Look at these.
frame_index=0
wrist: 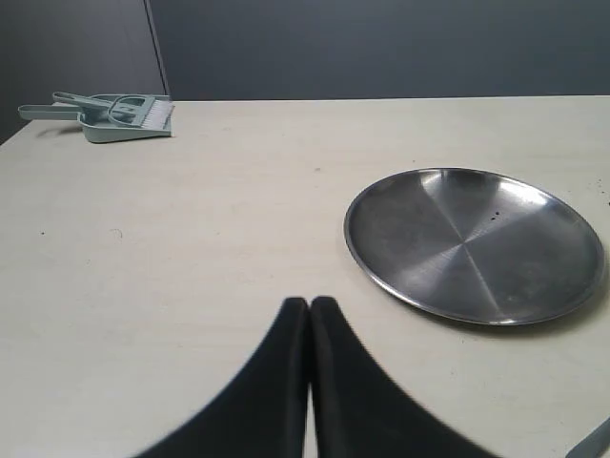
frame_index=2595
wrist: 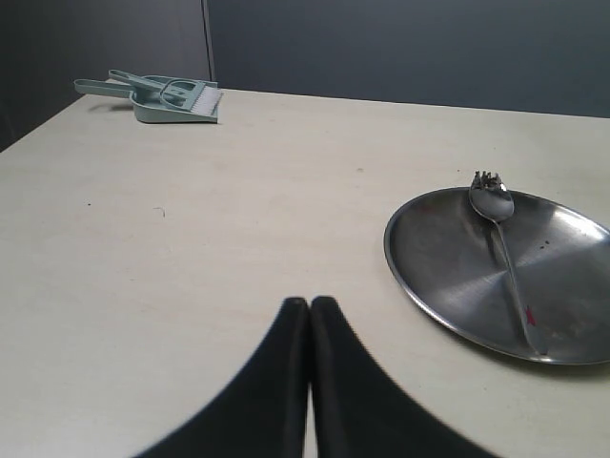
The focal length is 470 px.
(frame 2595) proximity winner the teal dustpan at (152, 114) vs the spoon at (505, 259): spoon
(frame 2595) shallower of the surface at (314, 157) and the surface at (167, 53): surface at (314, 157)
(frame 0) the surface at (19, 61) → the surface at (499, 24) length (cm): 97.2
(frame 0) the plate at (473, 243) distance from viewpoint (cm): 39.1
